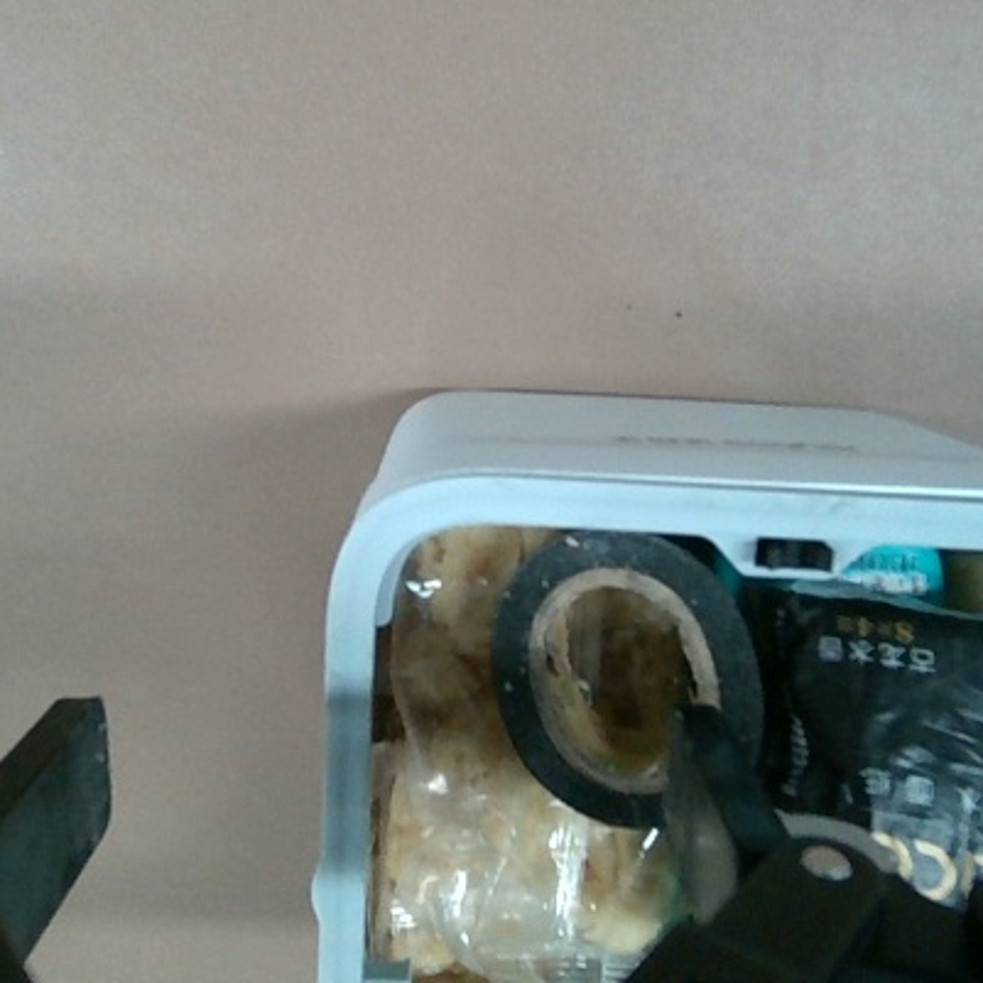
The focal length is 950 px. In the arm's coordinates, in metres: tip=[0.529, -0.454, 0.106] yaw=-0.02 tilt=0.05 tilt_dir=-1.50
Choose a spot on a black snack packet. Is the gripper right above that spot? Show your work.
Black snack packet: pixel (930, 751)
Where the gripper would land: (386, 764)
Gap right in the image ≈ 0.093 m
Gap up in the image ≈ 0.002 m
Image right, in the arm's axes = (cos(yaw), sin(yaw)) = (cos(-0.02), sin(-0.02)) = (1.000, -0.020)
Image up, in the arm's axes = (-sin(yaw), cos(yaw)) = (0.020, 1.000)
Move = gap right × image right + gap up × image up = 0.093 × (1.000, -0.020) + 0.002 × (0.020, 1.000) = (0.093, 0.000) m
New position = tip + move = (0.529, -0.454) + (0.093, 0.000) = (0.622, -0.454) m
Distance to move = √(0.093² + 0.000²) = 0.093 m
Lined up (within 0.02 m)? 0.093 ≥ 0.02, so no
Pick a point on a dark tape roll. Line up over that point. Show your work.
Dark tape roll: pixel (535, 712)
Where the gripper would land: (386, 764)
Gap right in the image ≈ 0.027 m
Gap up in the image ≈ 0.004 m
Image right, in the arm's axes = (cos(yaw), sin(yaw)) = (cos(-0.02), sin(-0.02)) = (1.000, -0.020)
Image up, in the arm's axes = (-sin(yaw), cos(yaw)) = (0.020, 1.000)
Move = gap right × image right + gap up × image up = 0.027 × (1.000, -0.020) + 0.004 × (0.020, 1.000) = (0.027, 0.003) m
New position = tip + move = (0.529, -0.454) + (0.027, 0.003) = (0.556, -0.451) m
Distance to move = √(0.027² + 0.003²) = 0.027 m
Lined up already (within 0.02 m)? 0.027 ≥ 0.02, so no
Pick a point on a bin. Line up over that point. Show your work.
Bin: pixel (356, 641)
Where the gripper would land: (386, 764)
Gap right in the image ≈ -0.004 m
Gap up in the image ≈ 0.026 m
Image right, in the arm's axes = (cos(yaw), sin(yaw)) = (cos(-0.02), sin(-0.02)) = (1.000, -0.020)
Image up, in the arm's axes = (-sin(yaw), cos(yaw)) = (0.020, 1.000)
Move = gap right × image right + gap up × image up = -0.004 × (1.000, -0.020) + 0.026 × (0.020, 1.000) = (-0.003, 0.026) m
New position = tip + move = (0.529, -0.454) + (-0.003, 0.026) = (0.526, -0.428) m
Distance to move = √((-0.003)² + 0.026²) = 0.026 m
Lined up already (within 0.02 m)? 0.026 ≥ 0.02, so no
